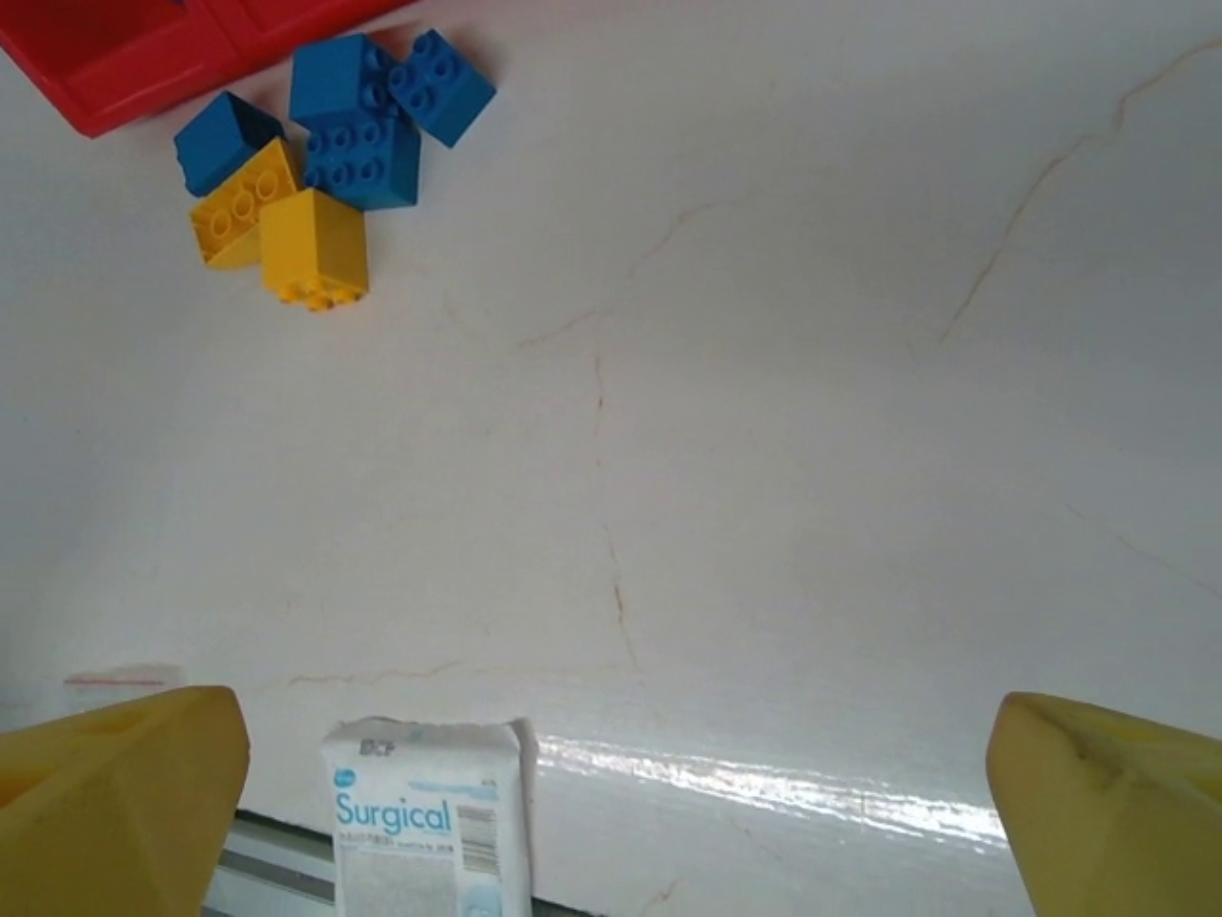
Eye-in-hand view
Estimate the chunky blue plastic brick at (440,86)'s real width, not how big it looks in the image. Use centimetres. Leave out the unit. 3.6
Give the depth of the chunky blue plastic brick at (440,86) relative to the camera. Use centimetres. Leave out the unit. 30.6
